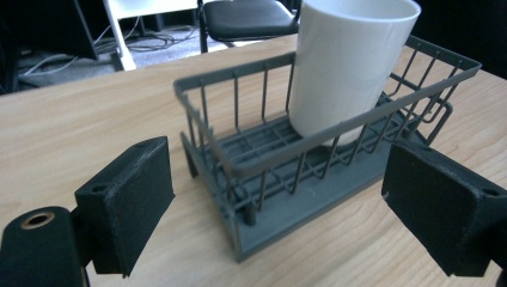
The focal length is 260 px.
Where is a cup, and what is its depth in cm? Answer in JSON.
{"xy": [347, 66], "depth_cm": 16.0}
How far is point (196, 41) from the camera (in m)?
1.89
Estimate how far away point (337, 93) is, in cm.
17.5
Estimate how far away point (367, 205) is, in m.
0.23
